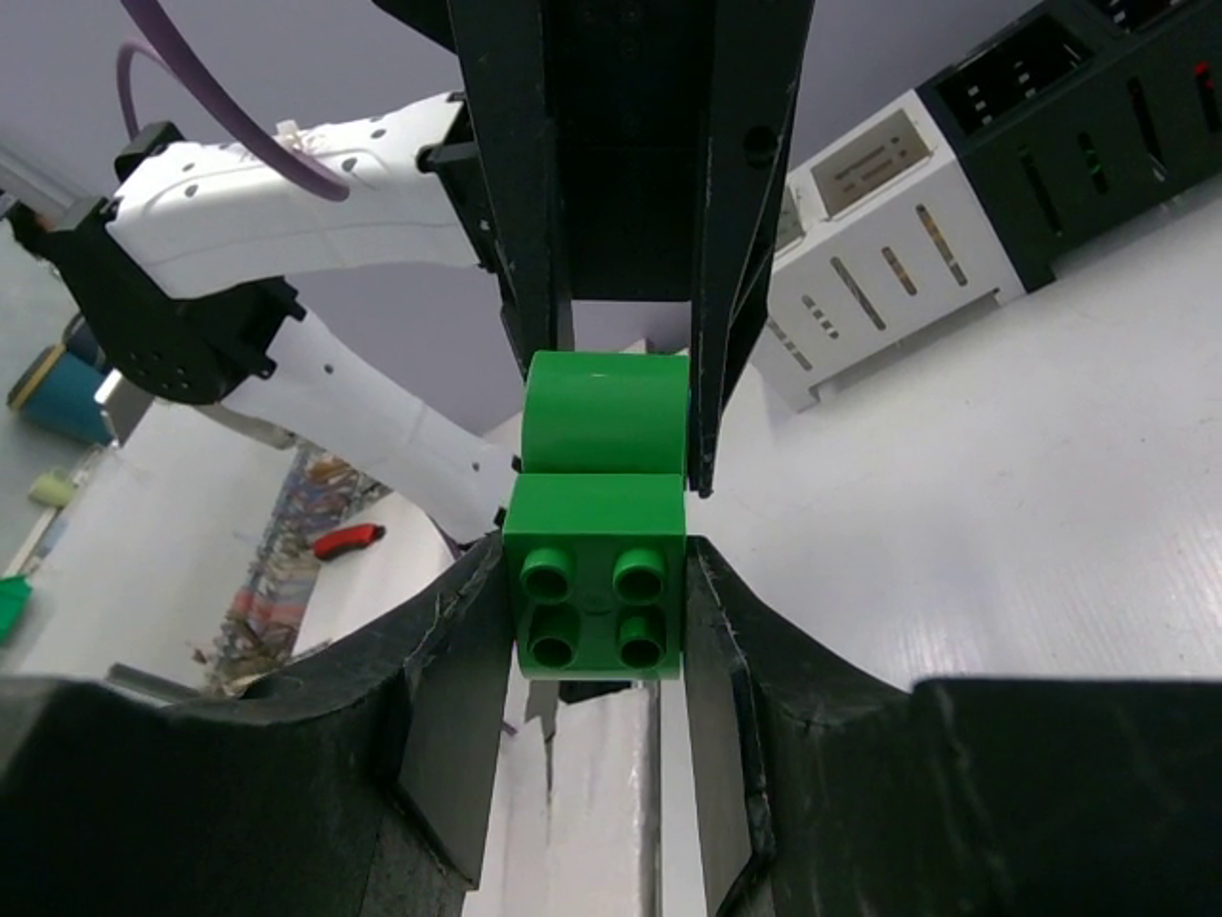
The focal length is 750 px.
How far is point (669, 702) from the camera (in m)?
0.546
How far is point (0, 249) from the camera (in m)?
2.478
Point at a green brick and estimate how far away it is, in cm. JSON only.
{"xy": [592, 539], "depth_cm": 12.9}
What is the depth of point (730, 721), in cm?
7.1
